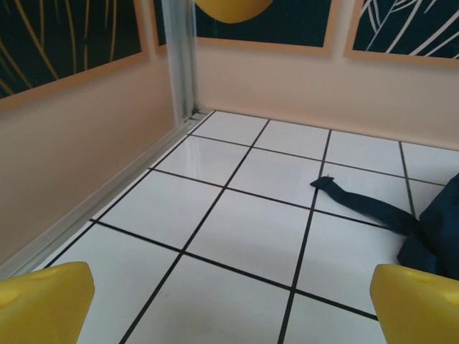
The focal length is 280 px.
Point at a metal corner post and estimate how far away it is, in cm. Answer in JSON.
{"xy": [180, 58], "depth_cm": 49.0}
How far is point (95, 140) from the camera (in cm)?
36.5
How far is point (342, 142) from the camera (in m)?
0.42
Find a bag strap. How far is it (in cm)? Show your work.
Position in the image: (358, 201)
Edges: (359, 213), (368, 196)
Span in the image = √((368 - 359)² + (213 - 196)²) = 19 px
Real span ≈ 2.0 cm
Depth = focal length · real span / span in the image = 280 · 2.0 / 19 = 29.5 cm
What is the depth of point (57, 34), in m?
0.29
